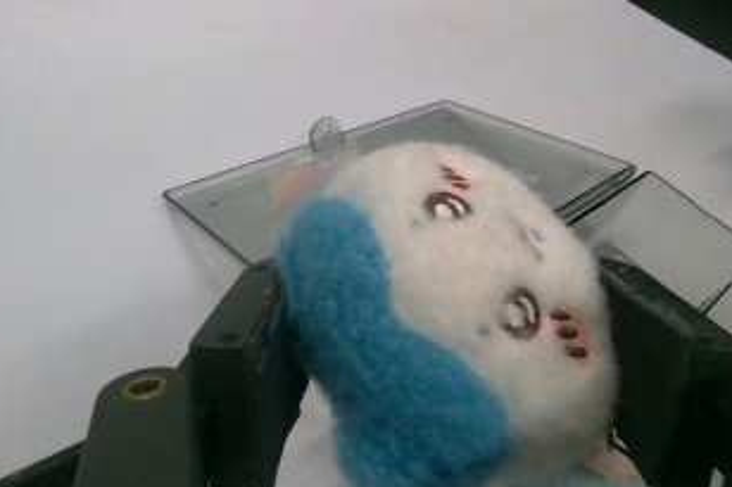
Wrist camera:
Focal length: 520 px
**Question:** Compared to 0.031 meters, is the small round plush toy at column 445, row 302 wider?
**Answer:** Yes.

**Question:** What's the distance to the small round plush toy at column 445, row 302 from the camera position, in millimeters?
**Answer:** Around 69 millimeters.

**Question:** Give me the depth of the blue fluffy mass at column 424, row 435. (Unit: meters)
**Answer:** Around 0.071 meters.

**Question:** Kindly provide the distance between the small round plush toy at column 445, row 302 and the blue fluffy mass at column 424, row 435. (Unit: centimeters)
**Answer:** Around 1.9 centimeters.

